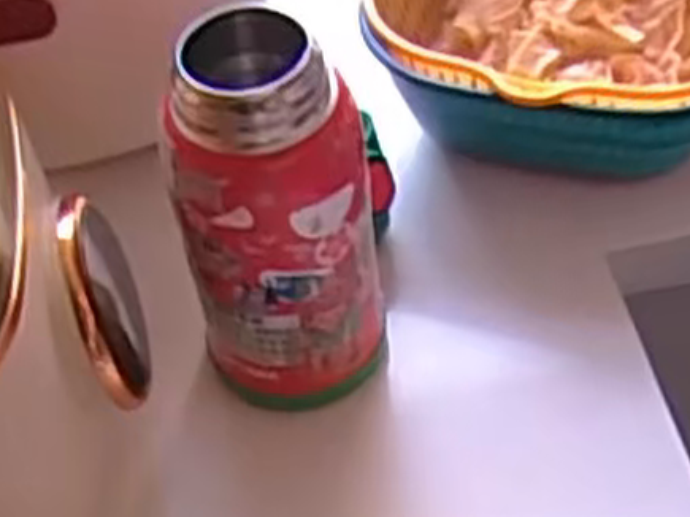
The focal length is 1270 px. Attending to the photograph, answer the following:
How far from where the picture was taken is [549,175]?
66.6cm

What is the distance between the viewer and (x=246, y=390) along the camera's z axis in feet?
1.941

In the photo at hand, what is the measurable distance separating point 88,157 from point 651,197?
0.968 ft

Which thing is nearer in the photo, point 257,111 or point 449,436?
point 257,111

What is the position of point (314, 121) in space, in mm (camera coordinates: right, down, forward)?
(-11, -52, 486)

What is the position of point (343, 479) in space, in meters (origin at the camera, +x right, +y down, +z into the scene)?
(-0.001, 0.111, 0.631)

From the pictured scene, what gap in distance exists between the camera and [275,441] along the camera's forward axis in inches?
24.65

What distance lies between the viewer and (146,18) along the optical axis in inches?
24.05

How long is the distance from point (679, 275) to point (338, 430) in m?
0.199

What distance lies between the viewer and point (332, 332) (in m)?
0.547

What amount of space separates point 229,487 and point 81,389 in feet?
0.527

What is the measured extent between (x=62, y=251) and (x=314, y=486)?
0.650 feet

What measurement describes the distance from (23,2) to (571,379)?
297mm

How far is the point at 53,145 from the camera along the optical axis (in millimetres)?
657

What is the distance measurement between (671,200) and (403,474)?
19.8cm

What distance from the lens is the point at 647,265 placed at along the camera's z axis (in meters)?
0.648

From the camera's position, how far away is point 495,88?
60.1 cm

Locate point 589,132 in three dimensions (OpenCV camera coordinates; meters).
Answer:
(0.116, -0.059, 0.607)

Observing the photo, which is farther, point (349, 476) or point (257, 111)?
point (349, 476)

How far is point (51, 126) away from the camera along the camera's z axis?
25.49 inches
